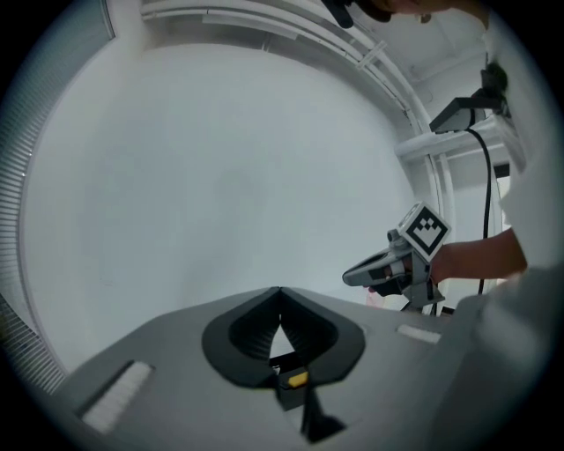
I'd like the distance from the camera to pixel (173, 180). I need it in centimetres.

approximately 40.9 cm

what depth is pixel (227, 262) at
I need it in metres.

approximately 0.486 m

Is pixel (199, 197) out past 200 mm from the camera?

yes

